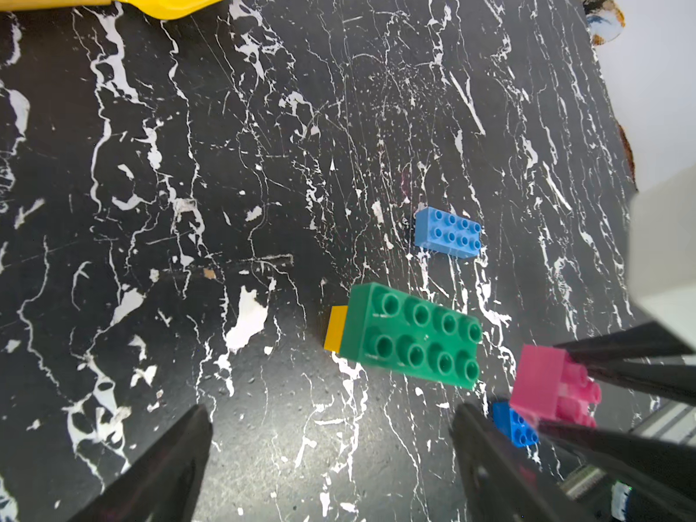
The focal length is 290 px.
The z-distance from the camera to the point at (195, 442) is 83 mm.
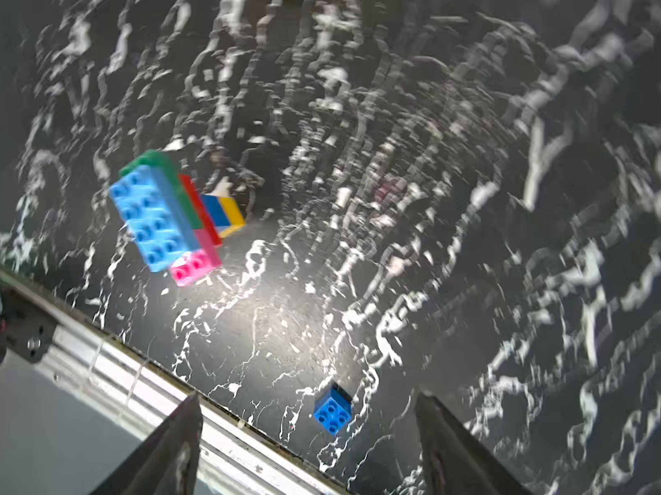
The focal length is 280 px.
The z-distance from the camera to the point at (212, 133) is 308 mm.
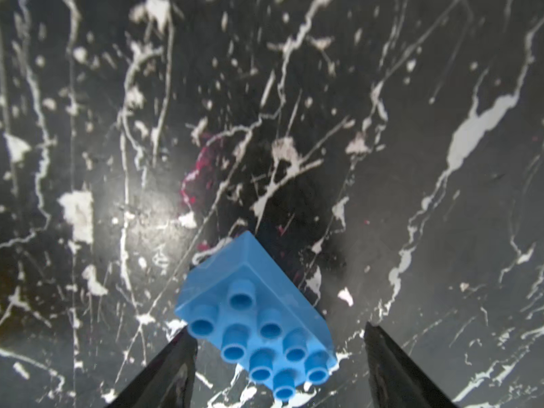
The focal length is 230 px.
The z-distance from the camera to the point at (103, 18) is 63 mm.
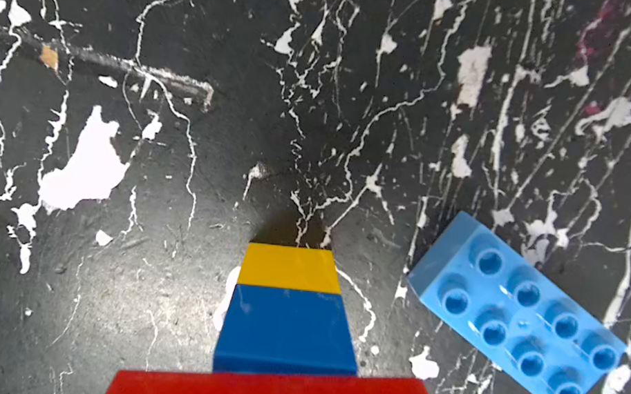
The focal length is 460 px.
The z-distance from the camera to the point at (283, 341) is 124 mm.
